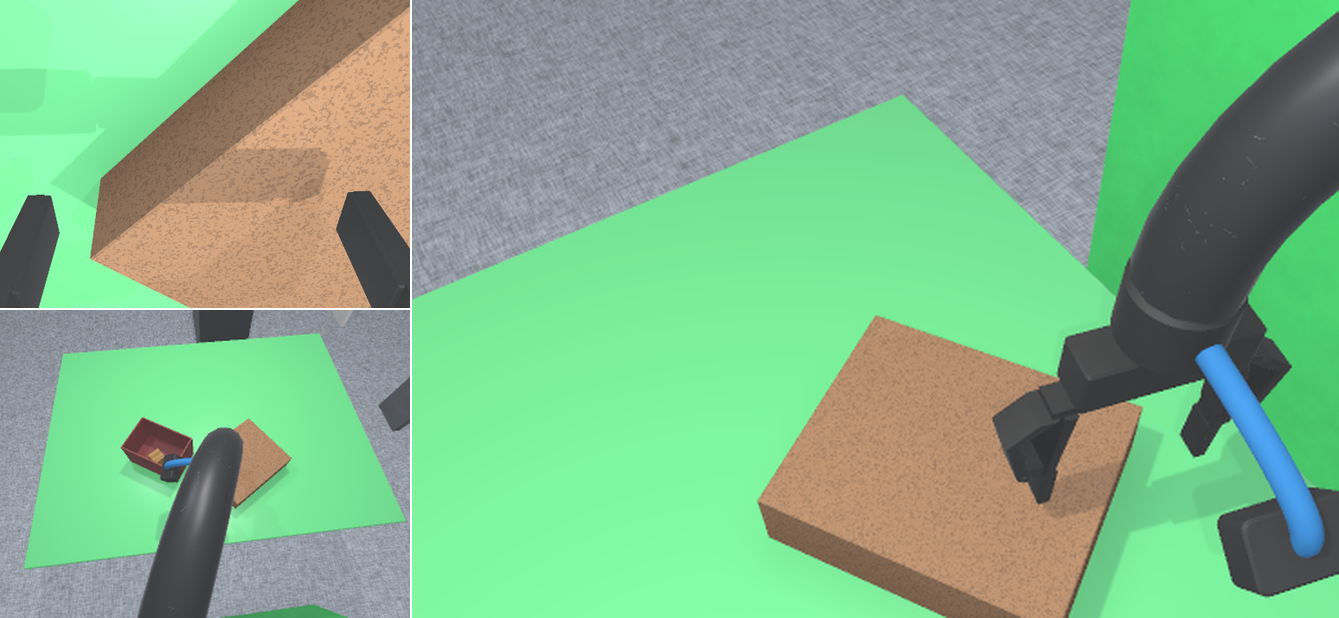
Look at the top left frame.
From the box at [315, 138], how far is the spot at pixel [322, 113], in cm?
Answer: 1.0
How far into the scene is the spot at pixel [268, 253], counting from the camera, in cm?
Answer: 18.0
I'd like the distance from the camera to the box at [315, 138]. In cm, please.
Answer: 14.2
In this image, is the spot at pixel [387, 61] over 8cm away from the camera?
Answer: Yes.
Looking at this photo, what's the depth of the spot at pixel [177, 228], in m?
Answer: 0.164
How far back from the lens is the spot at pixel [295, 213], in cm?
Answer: 16.5
